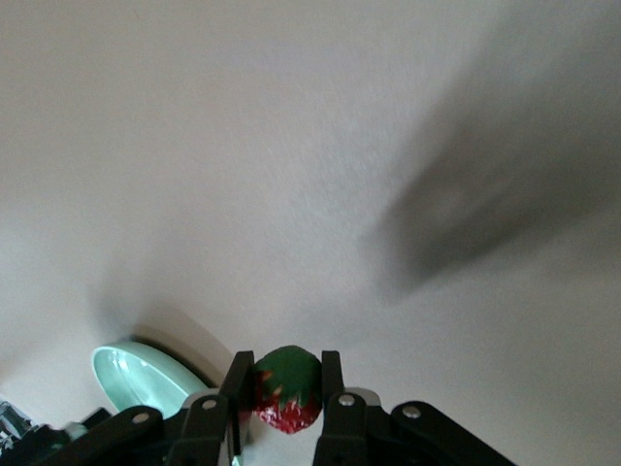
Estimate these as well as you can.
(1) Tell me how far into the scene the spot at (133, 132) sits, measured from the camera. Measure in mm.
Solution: 218
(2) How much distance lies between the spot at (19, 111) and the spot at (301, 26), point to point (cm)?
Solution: 23.4
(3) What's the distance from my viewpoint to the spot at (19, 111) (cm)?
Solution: 26.2
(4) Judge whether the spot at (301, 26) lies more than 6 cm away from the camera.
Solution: yes
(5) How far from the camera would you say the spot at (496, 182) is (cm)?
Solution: 13.9
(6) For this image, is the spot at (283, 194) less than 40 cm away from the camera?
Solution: yes
